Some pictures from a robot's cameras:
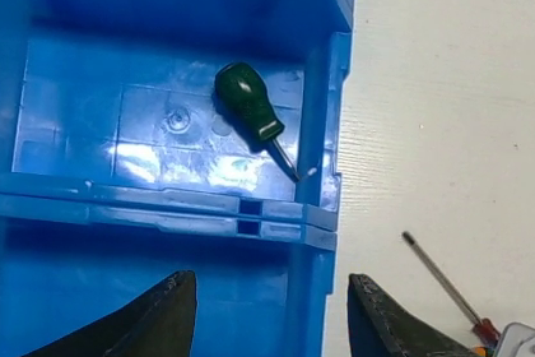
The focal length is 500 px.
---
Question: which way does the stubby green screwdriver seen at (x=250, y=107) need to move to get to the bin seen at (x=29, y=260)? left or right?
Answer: Left.

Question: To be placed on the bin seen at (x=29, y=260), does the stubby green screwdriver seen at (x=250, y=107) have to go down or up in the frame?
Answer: Down.

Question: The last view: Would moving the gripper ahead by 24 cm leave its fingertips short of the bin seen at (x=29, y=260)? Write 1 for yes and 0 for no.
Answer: 0

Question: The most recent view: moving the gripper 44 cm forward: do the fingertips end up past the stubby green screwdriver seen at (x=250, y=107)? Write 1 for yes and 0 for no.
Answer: 1

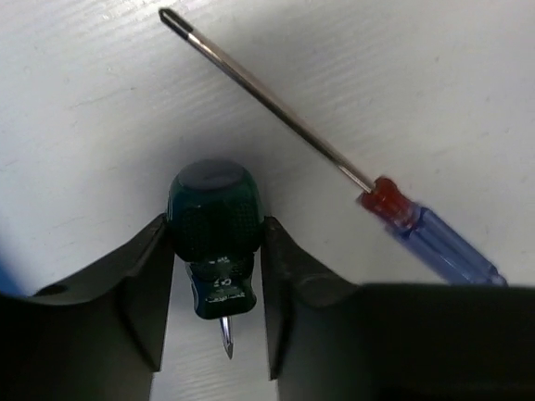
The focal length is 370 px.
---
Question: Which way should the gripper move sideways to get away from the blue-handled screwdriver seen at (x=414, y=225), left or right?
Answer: Left.

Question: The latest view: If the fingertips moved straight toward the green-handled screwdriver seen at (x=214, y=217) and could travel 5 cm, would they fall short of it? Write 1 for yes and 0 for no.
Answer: 0

